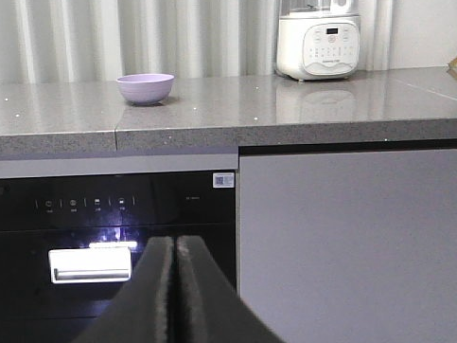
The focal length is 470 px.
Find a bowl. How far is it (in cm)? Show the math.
Pixel: (140, 88)
Edges: (119, 89), (170, 89)
Size in the image = 170 − 119 = 51 px
Real size ≈ 11.4 cm
Depth = focal length × real size ÷ size in the image = 470 × 11.4 ÷ 51 = 105.1 cm
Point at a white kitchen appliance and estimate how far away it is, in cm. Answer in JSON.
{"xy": [319, 27], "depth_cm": 119.9}
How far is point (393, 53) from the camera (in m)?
1.42
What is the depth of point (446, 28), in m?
1.40
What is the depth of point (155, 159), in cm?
87.5
